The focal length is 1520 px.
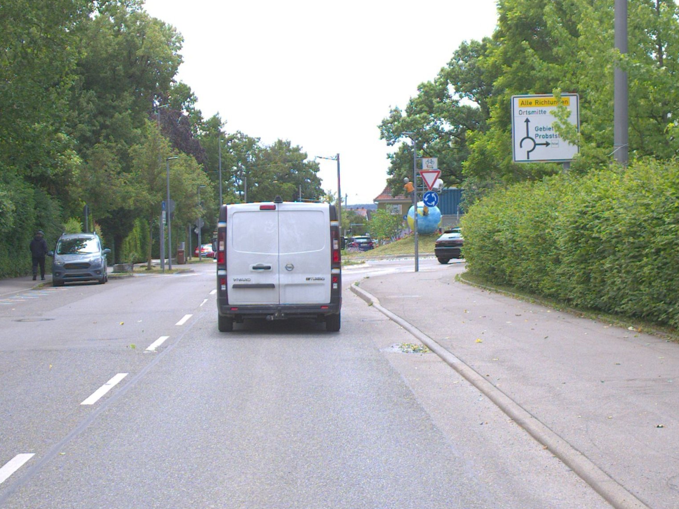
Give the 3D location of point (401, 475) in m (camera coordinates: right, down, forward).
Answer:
(0.38, 1.34, 9.33)

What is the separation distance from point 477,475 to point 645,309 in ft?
44.1

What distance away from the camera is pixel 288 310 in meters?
21.6

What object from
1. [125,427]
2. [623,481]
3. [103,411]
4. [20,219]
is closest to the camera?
[623,481]

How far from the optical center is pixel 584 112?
34.1 meters

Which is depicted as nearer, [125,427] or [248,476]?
[248,476]

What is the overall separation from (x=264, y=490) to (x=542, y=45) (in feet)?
101

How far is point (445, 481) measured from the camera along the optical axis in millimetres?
9173

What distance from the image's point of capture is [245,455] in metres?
10.2

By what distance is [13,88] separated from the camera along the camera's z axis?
63.3 m

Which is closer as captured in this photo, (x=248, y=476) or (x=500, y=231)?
(x=248, y=476)

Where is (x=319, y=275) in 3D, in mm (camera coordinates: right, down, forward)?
(-282, 300, 21716)

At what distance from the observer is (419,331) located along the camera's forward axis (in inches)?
861

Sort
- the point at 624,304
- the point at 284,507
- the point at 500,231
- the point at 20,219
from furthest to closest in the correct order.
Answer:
the point at 20,219
the point at 500,231
the point at 624,304
the point at 284,507

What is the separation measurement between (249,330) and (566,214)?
762 centimetres

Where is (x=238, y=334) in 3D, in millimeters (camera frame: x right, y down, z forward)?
(-1413, 1118, 21318)

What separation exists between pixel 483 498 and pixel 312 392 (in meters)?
5.43

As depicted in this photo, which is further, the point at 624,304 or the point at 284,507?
the point at 624,304

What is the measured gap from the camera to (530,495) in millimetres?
8751

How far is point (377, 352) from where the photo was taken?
1839 centimetres

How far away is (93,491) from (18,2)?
4763 centimetres

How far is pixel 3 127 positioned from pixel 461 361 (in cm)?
5166

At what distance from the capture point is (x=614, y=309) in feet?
78.4
